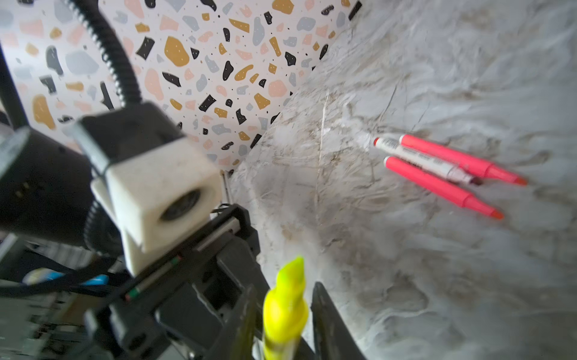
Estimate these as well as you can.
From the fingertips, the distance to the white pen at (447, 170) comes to 0.21 metres.
